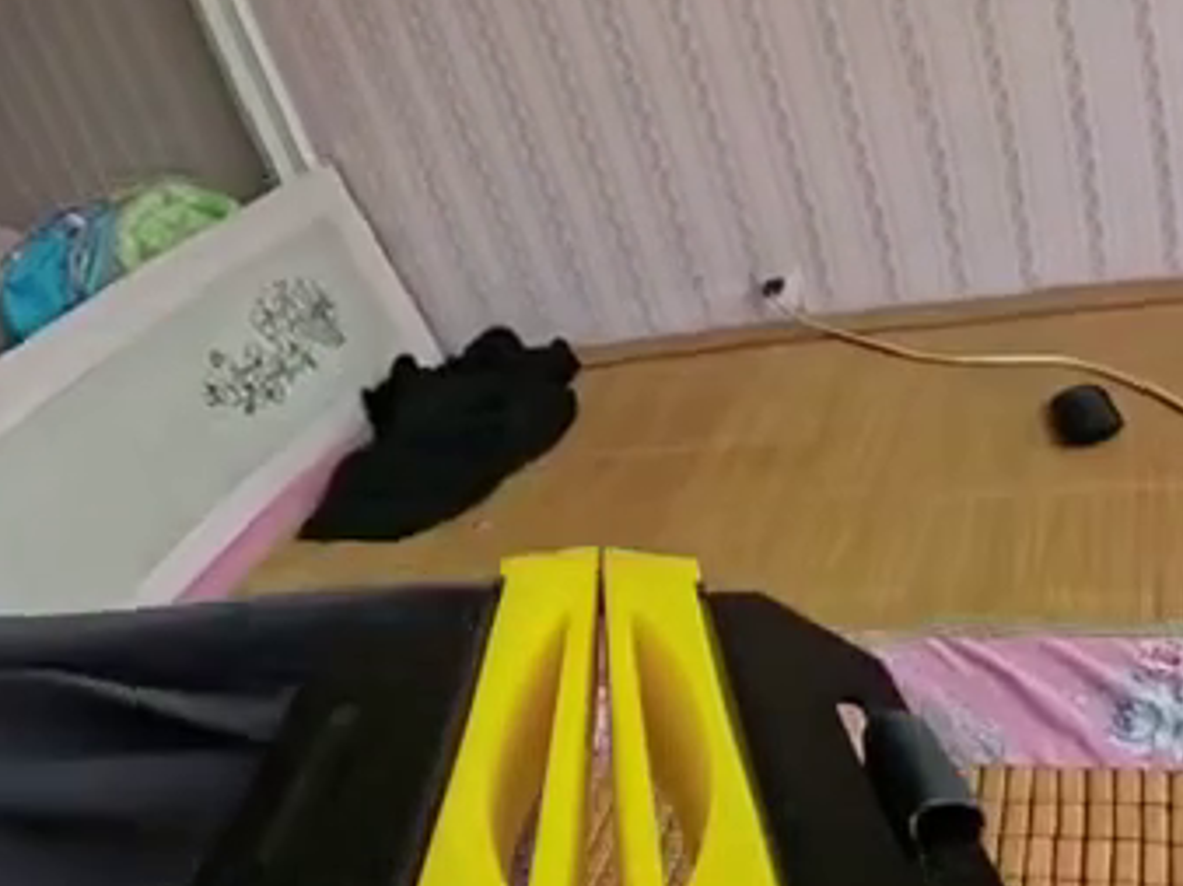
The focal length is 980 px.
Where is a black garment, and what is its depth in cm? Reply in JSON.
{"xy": [449, 432], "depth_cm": 164.2}
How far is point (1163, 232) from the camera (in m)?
1.326
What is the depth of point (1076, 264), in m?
1.413
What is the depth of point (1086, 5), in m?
1.178
